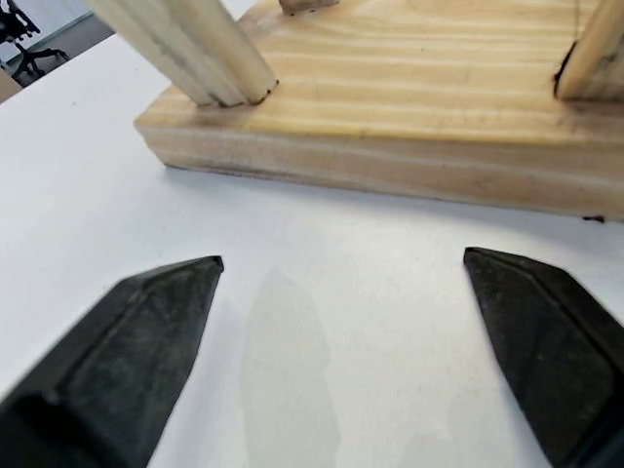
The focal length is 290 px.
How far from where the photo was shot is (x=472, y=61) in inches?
4.46

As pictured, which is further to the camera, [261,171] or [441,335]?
[261,171]

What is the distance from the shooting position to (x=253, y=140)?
130mm

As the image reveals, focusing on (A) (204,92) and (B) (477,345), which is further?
(A) (204,92)

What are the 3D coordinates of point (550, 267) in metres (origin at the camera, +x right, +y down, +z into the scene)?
(0.051, 0.004, 0.069)

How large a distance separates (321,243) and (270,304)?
31 mm

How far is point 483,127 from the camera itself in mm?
93

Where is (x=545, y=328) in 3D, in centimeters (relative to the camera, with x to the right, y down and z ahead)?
(4.5, 1.6, 6.2)

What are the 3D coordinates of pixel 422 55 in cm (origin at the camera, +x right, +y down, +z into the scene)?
(3.9, -8.1, 12.4)

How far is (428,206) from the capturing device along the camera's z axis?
0.117 metres

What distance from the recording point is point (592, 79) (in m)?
0.082

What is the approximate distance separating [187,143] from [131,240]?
0.055 meters

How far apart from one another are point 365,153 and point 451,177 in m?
0.033

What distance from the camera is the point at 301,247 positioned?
0.118 m

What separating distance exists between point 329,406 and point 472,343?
0.151 ft

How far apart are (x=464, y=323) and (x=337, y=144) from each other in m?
0.078

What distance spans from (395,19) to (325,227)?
4.55 inches

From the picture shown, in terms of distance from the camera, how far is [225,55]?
11.8cm

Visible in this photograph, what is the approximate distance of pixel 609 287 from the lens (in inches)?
3.46

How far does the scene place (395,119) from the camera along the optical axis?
0.106 meters

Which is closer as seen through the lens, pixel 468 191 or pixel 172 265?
pixel 172 265
